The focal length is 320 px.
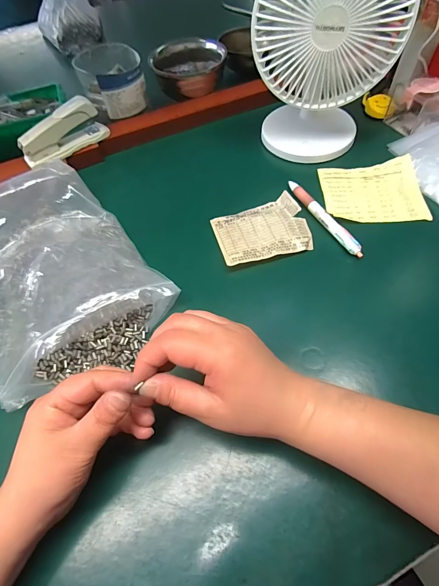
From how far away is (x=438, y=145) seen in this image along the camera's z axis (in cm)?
42.1

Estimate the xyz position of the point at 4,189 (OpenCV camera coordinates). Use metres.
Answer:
(-0.247, -0.119, 0.365)

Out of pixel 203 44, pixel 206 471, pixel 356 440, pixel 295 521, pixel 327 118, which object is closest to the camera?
pixel 356 440

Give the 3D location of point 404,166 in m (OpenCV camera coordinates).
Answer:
(0.249, -0.170, 0.428)

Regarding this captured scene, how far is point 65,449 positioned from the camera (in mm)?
208

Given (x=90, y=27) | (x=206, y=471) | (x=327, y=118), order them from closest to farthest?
(x=206, y=471) < (x=327, y=118) < (x=90, y=27)

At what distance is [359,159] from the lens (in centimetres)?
45.7

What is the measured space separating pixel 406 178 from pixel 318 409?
35.8 cm

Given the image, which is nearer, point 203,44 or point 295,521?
point 295,521

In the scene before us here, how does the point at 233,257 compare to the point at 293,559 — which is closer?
the point at 293,559

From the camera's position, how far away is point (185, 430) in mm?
280

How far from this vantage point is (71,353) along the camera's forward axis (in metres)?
0.316

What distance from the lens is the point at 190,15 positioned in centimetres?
131.0

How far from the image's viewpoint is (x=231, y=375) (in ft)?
0.676

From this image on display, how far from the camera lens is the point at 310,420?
21.6cm

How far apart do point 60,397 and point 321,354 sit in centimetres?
22.6

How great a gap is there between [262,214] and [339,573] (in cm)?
34.7

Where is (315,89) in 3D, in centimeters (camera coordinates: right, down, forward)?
(12.0, -25.5, 39.8)

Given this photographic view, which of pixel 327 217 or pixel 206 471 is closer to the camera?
pixel 206 471

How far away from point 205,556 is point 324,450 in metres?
0.118

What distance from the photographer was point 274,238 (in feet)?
1.229

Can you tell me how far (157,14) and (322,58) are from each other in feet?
4.582

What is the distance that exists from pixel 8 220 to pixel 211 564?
0.395 metres
